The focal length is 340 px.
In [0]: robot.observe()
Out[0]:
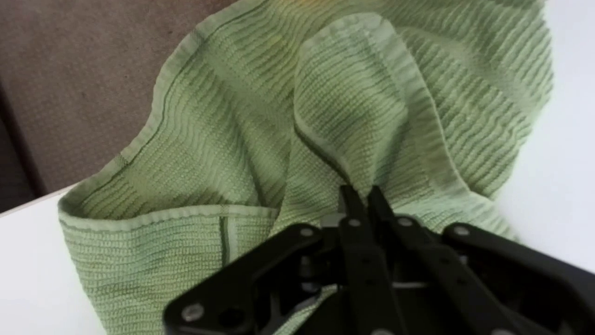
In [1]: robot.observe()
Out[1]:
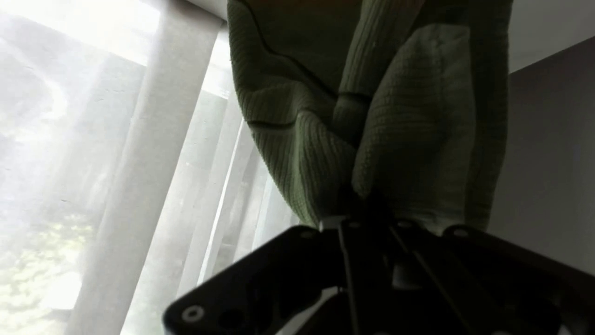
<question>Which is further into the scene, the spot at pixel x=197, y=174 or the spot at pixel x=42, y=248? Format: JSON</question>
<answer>{"result": "spot at pixel x=197, y=174"}</answer>
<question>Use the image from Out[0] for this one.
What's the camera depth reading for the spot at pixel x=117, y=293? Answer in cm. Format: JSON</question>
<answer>{"result_cm": 17.6}</answer>
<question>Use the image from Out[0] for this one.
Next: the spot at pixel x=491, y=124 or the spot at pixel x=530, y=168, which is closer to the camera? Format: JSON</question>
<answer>{"result": "spot at pixel x=491, y=124"}</answer>
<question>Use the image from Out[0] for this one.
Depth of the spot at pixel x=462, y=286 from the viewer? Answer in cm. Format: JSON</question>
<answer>{"result_cm": 8.6}</answer>
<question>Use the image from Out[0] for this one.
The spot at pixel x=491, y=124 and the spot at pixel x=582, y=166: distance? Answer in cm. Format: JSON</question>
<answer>{"result_cm": 6.8}</answer>
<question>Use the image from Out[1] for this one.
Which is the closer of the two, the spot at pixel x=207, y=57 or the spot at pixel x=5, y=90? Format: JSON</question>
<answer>{"result": "spot at pixel x=5, y=90"}</answer>
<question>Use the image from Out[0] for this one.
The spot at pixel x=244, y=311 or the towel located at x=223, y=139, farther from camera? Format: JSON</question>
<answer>{"result": "towel located at x=223, y=139"}</answer>
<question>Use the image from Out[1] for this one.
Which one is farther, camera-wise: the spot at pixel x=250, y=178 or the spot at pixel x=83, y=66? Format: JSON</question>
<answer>{"result": "spot at pixel x=250, y=178"}</answer>
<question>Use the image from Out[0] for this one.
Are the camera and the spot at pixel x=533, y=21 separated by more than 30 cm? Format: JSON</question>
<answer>{"result": false}</answer>
